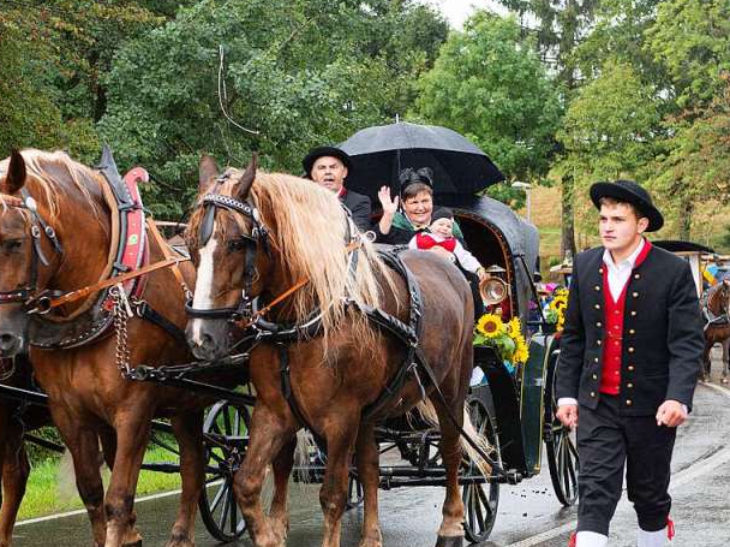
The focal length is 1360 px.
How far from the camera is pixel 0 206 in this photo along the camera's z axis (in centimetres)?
626

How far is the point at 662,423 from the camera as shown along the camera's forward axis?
19.9ft

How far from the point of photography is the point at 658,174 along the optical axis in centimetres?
4666

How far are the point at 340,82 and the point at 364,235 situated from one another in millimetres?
15505

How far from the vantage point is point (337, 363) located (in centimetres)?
691

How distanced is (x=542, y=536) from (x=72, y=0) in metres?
11.0

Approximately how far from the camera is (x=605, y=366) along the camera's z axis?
6241mm

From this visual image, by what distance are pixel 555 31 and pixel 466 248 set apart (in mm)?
50796

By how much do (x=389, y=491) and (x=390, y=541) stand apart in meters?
3.16

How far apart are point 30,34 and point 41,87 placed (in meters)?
3.05

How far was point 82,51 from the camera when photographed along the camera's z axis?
72.0ft

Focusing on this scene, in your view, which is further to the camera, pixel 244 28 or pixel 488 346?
pixel 244 28

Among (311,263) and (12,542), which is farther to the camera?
(12,542)

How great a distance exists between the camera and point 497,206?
11.0 m

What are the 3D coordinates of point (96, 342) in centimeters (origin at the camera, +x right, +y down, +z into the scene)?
(-131, 33, 662)

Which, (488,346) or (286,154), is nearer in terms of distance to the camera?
(488,346)

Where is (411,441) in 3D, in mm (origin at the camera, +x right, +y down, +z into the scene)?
(301, 1097, 8884)

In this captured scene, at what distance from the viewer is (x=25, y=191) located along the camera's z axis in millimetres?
6456

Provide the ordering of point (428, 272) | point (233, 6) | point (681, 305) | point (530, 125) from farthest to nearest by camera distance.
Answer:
point (530, 125)
point (233, 6)
point (428, 272)
point (681, 305)

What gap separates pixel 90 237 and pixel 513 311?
3787 mm

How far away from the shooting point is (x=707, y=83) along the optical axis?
163ft

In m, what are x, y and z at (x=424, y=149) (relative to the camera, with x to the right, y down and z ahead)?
(0.47, -0.98, 10.89)

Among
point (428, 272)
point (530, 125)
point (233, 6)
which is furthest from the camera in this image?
point (530, 125)
